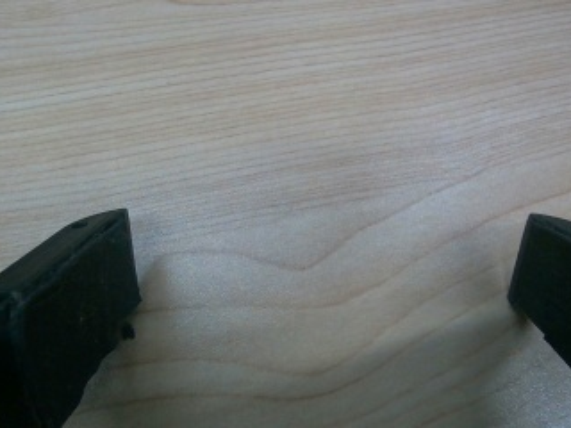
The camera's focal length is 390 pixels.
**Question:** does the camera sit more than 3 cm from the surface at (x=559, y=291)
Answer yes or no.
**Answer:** yes

